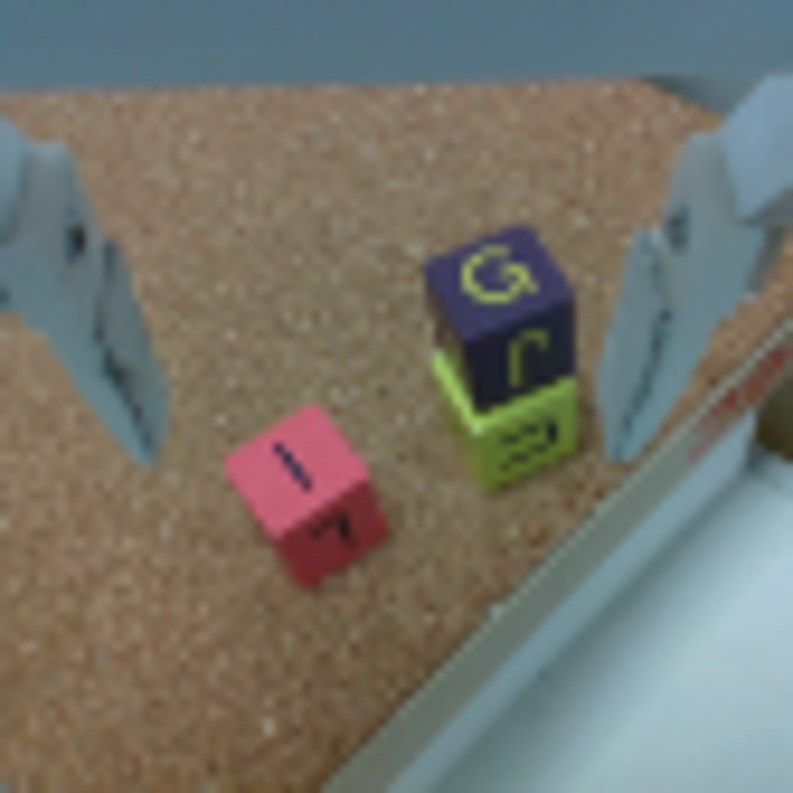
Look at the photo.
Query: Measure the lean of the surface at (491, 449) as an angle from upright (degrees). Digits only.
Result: 3
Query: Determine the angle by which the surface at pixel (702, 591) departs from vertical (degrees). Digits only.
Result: 88
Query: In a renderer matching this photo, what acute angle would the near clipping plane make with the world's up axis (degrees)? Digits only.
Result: 53
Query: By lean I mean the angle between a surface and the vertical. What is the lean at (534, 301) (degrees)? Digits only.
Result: 87
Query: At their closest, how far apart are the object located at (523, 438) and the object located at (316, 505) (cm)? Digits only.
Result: 3.0
